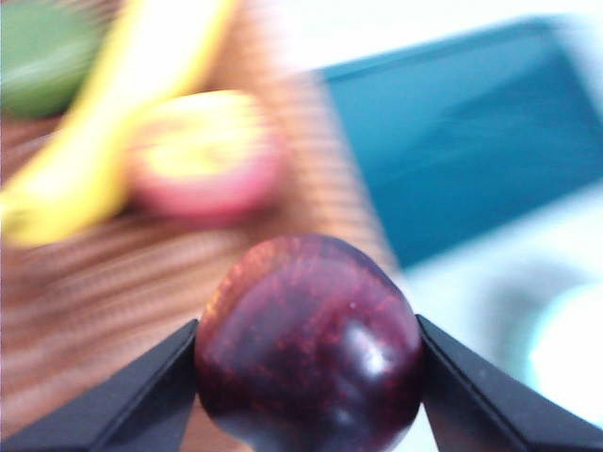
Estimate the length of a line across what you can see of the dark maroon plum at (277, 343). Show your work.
True size ~ 5.4 cm
Edges: (196, 343), (420, 343)
Apparent size = 420 - 196 = 224 px
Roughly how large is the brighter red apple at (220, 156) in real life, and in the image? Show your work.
True size ~ 7.3 cm
Edges: (129, 175), (283, 144)
Apparent size = sqrt((283 - 129)**2 + (175 - 144)**2) = 157 px
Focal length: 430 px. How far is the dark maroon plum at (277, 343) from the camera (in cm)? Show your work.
Distance from the camera = focal length * true size / apparent size = 430 * 5.4 / 224 = 10.4 cm
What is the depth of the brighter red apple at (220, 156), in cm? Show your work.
Distance from the camera = focal length * true size / apparent size = 430 * 7.3 / 157 = 20.0 cm
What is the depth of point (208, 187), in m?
0.198
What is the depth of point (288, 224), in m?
0.226
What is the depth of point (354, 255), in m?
0.112
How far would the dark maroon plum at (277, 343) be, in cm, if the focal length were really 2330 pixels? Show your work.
Distance from the camera = focal length * true size / apparent size = 2330 * 5.4 / 224 = 56.2 cm
